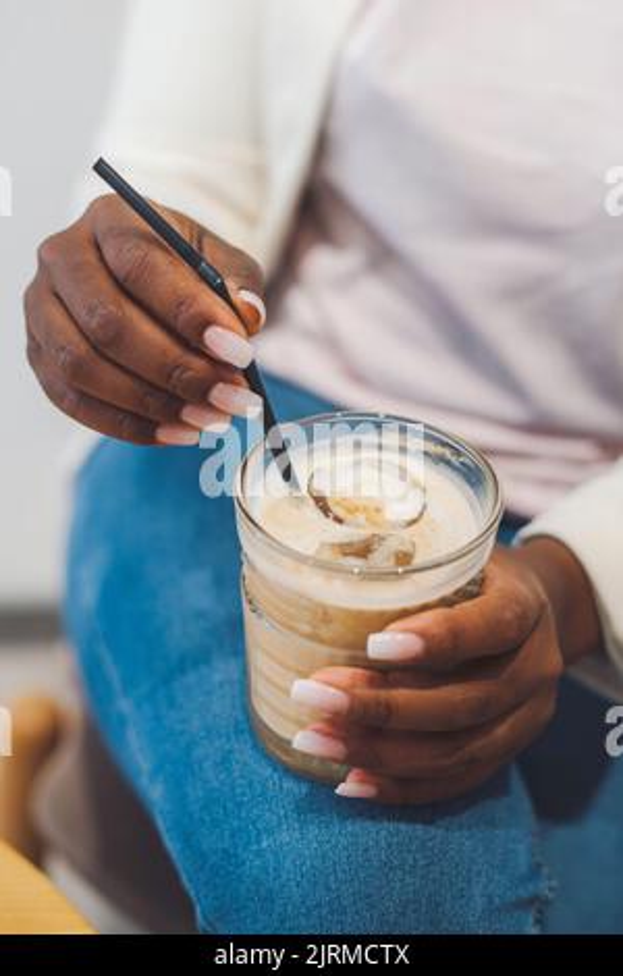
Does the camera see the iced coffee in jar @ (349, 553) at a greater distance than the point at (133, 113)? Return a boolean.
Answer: false
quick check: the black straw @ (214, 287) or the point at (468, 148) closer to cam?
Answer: the black straw @ (214, 287)
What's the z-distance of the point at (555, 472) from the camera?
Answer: 70.3 cm
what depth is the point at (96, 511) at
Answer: 74.7 cm
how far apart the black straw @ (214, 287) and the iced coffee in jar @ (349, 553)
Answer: 9.7 cm
